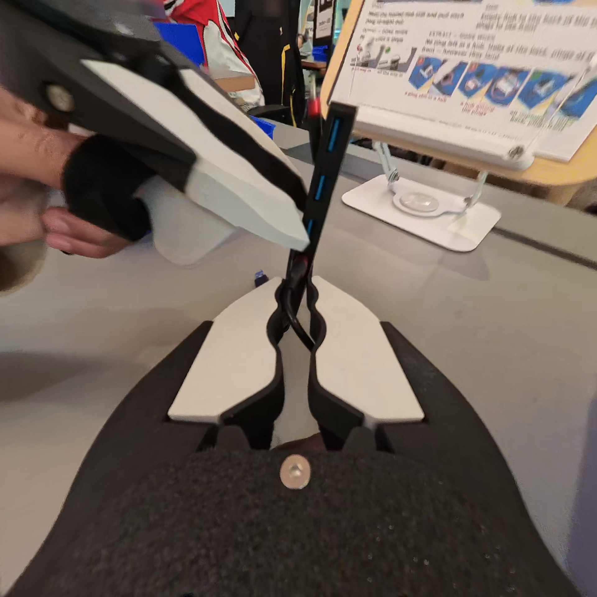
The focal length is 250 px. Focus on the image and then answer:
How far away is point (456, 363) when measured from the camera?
9.15 inches

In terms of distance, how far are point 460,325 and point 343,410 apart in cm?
25.1

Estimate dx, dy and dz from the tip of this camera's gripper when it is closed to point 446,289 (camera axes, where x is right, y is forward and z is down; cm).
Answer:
(17.7, 15.5, -0.2)

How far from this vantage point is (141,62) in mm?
106

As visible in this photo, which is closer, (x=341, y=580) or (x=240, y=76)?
(x=341, y=580)

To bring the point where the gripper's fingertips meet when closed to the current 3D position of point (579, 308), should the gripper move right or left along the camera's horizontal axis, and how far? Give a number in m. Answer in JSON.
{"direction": "right", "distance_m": 0.314}

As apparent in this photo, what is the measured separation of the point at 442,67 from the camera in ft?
0.900

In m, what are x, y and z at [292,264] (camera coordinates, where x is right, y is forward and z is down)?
(-0.003, 0.126, -0.017)

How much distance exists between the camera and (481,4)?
0.250 m

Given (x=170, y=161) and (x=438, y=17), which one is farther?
(x=438, y=17)

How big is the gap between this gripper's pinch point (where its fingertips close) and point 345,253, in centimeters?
21.4

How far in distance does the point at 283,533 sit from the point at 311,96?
144mm

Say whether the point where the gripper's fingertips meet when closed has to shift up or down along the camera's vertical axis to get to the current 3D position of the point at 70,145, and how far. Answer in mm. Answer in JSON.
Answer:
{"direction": "up", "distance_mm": 48}

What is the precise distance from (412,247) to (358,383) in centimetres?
33.1

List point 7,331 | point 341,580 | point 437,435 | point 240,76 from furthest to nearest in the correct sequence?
point 240,76, point 7,331, point 437,435, point 341,580

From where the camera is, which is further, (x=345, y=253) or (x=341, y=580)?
(x=345, y=253)

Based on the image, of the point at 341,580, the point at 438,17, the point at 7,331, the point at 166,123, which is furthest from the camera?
the point at 438,17

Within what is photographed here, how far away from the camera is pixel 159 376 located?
0.238 ft

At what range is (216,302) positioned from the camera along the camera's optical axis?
279mm

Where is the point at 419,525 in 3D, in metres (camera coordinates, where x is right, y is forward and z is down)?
(0.021, 0.043, 0.039)

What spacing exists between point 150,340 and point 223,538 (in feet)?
0.795

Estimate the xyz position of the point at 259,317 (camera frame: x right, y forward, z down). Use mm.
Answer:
(-15, 96, 7)

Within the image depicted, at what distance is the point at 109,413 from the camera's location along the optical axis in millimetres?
199

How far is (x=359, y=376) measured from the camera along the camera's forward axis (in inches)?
2.89

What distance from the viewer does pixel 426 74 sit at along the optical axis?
28.3 cm

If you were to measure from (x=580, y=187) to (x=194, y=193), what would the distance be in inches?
64.55

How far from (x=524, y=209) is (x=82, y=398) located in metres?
0.656
